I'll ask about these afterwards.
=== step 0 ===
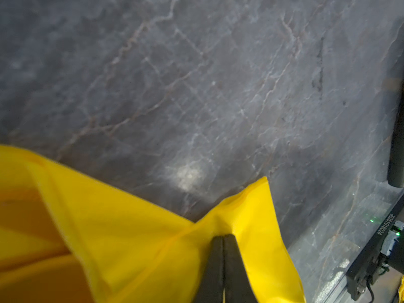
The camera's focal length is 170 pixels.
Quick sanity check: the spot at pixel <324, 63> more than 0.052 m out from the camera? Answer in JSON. {"estimate": true}
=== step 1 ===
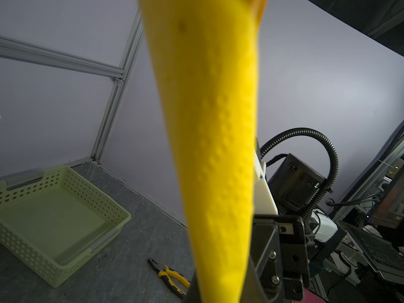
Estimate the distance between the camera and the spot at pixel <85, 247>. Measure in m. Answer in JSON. {"estimate_m": 0.532}
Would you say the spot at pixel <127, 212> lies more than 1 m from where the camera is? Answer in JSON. {"estimate": false}
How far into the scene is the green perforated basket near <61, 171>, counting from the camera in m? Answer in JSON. {"estimate_m": 0.629}
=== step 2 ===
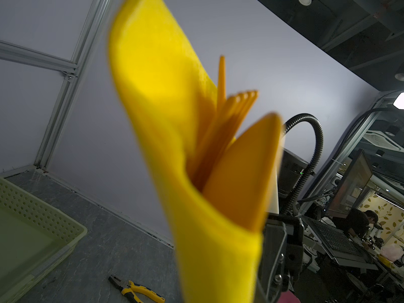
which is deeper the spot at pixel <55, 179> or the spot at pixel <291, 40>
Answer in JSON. {"estimate": "spot at pixel <55, 179>"}
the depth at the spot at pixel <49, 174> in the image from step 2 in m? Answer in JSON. {"estimate_m": 0.764}
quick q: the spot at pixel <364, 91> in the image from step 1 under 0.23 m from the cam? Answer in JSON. {"estimate": false}
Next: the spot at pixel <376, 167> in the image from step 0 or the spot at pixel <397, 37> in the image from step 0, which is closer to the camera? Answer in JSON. {"estimate": "spot at pixel <397, 37> in the image from step 0"}
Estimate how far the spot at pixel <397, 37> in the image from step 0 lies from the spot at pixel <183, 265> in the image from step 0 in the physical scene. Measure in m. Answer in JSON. {"estimate_m": 0.235}
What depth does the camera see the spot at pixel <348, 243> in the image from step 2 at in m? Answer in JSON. {"estimate_m": 0.699}
